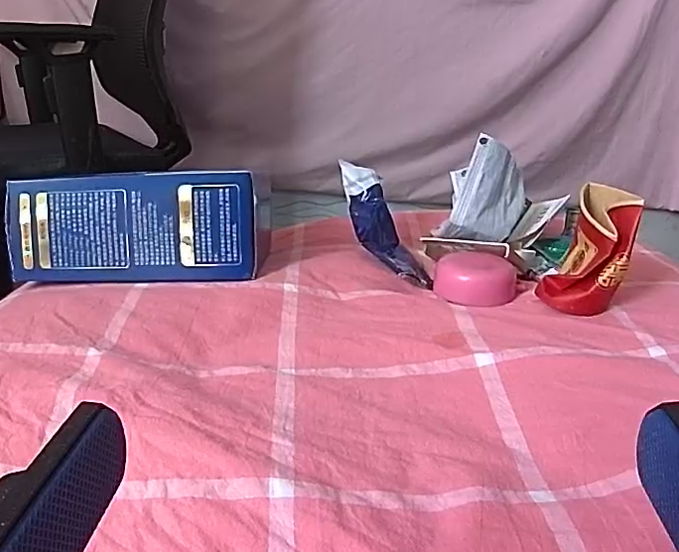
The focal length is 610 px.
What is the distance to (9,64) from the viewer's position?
1.160 meters

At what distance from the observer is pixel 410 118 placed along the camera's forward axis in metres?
1.256

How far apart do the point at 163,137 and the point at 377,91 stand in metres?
0.455

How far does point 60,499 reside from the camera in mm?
85

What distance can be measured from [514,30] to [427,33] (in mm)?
190

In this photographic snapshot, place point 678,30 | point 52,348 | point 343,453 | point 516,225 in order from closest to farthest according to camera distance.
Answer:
point 343,453 → point 52,348 → point 516,225 → point 678,30

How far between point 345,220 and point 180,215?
21.3 centimetres

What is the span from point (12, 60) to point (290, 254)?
3.487ft

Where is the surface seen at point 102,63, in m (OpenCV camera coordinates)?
(-0.499, -0.434, 1.146)

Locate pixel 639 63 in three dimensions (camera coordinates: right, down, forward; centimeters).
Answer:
(67.7, -47.5, 119.6)

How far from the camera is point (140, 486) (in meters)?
0.226

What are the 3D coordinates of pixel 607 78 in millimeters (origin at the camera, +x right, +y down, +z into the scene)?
(587, -429, 1198)

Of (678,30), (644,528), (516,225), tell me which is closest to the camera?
(644,528)

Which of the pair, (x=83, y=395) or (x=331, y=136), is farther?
(x=331, y=136)

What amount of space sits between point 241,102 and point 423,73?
15.40 inches

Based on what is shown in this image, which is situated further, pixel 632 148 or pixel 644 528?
pixel 632 148

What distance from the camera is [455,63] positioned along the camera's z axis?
1214 mm

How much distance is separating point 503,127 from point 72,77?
887mm

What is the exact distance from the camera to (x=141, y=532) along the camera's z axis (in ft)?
0.677

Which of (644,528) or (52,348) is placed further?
(52,348)

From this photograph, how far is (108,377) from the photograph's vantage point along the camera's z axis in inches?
11.33

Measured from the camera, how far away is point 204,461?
234 mm

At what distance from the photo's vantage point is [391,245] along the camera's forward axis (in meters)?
0.473
